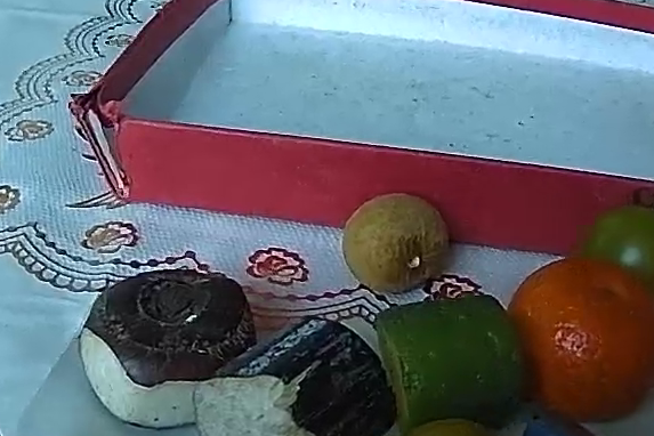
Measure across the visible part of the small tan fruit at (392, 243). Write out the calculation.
True span ≈ 3.0 cm
Edge pixels: (342, 243), (449, 243)
Span in pixels = 449 - 342 = 107 px
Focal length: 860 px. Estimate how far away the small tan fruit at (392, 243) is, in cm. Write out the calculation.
Depth = focal length · true span / span in pixels = 860 · 3.0 / 107 = 24.1 cm
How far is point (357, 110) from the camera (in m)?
0.35
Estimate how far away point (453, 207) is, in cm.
25.5
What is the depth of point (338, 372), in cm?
17.4
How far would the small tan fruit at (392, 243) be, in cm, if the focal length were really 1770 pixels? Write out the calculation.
Depth = focal length · true span / span in pixels = 1770 · 3.0 / 107 = 49.6 cm
